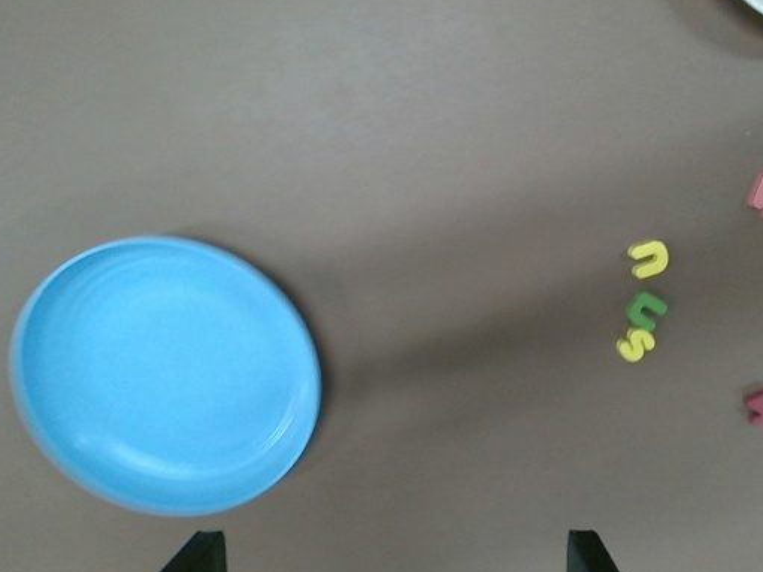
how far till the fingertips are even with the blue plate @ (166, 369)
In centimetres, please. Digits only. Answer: 23.8
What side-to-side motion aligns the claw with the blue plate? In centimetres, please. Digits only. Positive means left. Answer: 17.7
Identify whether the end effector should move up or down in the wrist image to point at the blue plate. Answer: up
